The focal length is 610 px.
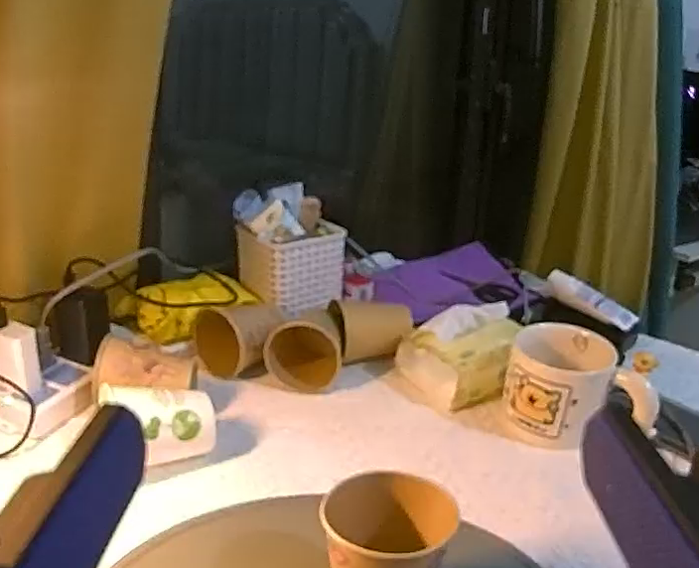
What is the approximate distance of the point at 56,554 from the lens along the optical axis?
0.082m

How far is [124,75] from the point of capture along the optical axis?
0.507m

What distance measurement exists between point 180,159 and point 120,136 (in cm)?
25.9

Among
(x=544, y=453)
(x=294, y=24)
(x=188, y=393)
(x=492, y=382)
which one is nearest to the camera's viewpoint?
(x=188, y=393)

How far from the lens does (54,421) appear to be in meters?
0.482

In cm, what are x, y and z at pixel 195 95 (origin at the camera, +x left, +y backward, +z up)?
(21.2, -78.6, 25.5)

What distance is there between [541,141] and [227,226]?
0.721 m

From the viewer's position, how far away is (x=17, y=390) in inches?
18.63

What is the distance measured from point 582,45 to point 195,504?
1112 mm

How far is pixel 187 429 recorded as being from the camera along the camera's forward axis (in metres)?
0.450

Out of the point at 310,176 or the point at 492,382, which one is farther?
the point at 310,176

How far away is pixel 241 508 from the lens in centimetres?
41.9

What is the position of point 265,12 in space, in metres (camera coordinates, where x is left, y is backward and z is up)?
(0.131, -0.868, 0.417)

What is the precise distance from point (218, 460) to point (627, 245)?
3.493 ft

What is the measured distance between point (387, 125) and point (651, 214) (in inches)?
24.17

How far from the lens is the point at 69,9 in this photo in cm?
43.8

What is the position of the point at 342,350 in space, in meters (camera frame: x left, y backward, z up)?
(0.008, -0.618, -0.067)

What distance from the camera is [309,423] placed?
53.8 centimetres

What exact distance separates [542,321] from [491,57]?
2.314 ft

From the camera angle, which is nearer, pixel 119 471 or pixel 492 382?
pixel 119 471

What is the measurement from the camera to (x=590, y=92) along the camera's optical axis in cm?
116.1

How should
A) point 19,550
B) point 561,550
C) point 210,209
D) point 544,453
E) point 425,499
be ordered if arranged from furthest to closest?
point 210,209
point 544,453
point 561,550
point 425,499
point 19,550

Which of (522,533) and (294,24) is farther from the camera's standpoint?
(294,24)
